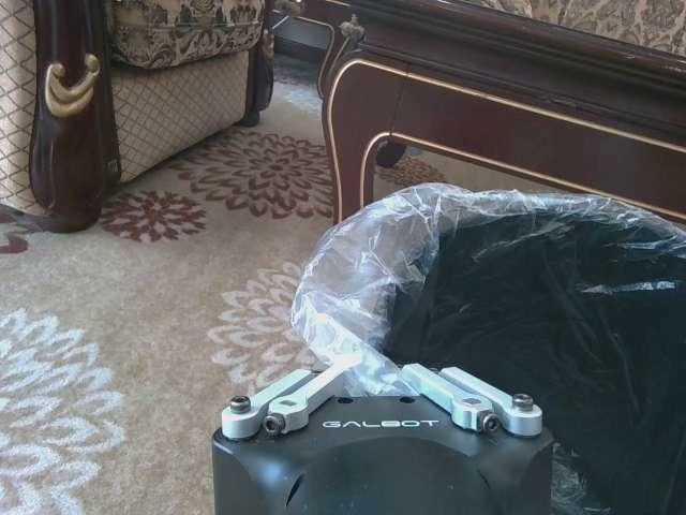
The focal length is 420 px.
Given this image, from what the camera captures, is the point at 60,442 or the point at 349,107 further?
the point at 349,107

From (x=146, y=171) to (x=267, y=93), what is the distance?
0.58 metres

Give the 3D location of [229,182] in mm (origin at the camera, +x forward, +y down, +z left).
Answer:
(1103, -211, 299)

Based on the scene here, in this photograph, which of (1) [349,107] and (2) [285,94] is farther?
(2) [285,94]

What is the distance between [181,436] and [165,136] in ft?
2.39

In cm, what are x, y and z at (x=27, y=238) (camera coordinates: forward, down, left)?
(76.3, -4.6, 57.7)

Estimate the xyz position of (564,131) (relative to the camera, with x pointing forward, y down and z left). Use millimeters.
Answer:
(616, -194, -323)

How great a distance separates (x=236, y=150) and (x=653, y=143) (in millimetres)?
1041

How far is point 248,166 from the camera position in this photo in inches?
47.46

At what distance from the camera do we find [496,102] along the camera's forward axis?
617 millimetres

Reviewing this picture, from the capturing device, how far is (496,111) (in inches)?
24.54

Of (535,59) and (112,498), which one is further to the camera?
(535,59)

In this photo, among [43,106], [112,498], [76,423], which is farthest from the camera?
[43,106]

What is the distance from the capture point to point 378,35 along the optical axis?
607mm

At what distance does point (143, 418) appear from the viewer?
533mm

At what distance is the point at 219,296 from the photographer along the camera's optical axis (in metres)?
0.75

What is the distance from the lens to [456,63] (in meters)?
0.60

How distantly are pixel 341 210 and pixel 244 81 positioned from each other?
763mm

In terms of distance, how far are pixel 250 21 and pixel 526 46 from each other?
2.528 ft

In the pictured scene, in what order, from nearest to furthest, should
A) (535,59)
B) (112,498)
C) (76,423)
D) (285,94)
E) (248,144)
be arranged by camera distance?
(112,498), (76,423), (535,59), (248,144), (285,94)

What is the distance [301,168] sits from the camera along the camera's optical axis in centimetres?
127.0

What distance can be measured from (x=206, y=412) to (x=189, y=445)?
5.0 cm

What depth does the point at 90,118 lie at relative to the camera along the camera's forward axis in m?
0.73
